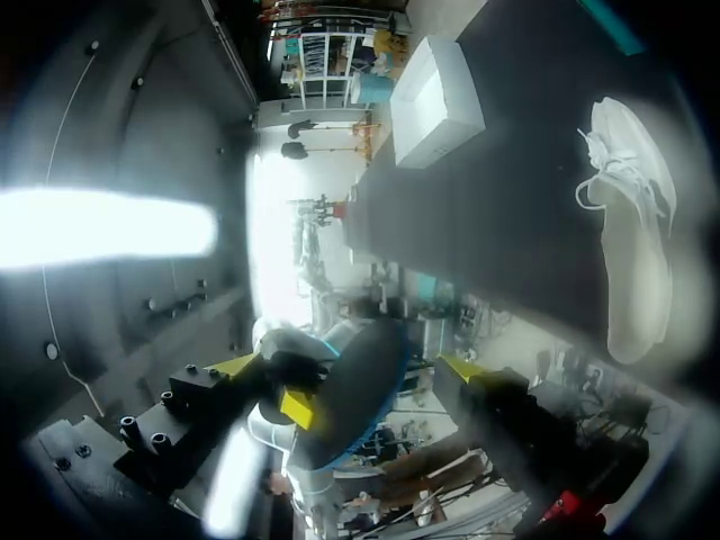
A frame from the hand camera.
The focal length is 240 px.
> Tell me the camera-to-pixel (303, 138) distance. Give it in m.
4.34 m
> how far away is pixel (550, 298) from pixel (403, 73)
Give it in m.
0.73 m
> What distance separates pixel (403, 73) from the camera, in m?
0.54 m
